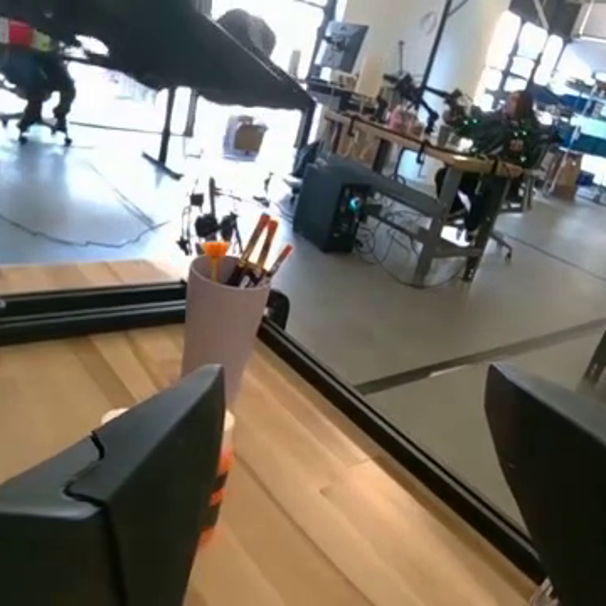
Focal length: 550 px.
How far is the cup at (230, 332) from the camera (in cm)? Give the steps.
Physical size ≈ 6.6 cm
Endpoints: (185, 320), (255, 339)
Size in pixels = √((255 - 185)² + (339 - 320)²) = 73 px
Distance = focal length × physical size / size in pixels = 550 × 6.6 / 73 = 49.7 cm
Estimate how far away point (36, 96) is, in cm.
390.5
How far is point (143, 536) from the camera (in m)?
0.07
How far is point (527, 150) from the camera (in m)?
3.37
